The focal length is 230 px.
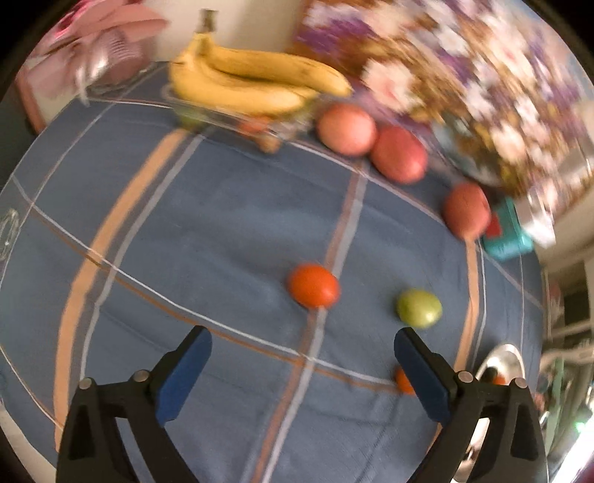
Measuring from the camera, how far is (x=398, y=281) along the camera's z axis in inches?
8.94

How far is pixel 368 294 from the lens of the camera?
8.49 inches

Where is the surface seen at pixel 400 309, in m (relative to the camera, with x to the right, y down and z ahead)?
(0.099, 0.048, 0.207)

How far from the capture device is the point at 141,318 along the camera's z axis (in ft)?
0.517

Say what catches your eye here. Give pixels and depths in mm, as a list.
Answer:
- loose orange (314, 285): 174 mm
- bananas (252, 84): 193 mm
- cloth (222, 222): 202 mm

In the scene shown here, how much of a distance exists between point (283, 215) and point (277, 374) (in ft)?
0.477

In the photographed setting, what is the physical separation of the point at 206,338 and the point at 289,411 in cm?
12.2

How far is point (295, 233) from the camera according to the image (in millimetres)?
216

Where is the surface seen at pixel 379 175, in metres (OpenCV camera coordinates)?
(0.103, -0.111, 0.270)

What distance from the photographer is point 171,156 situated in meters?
0.210

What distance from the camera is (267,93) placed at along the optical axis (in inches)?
7.29

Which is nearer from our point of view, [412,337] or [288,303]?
[412,337]

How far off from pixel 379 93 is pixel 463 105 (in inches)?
4.82

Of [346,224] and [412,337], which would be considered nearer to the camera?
[412,337]

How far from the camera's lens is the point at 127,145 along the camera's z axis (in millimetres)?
201

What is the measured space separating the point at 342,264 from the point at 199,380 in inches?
6.60

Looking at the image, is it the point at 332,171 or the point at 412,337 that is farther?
the point at 332,171

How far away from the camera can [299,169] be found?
0.241m
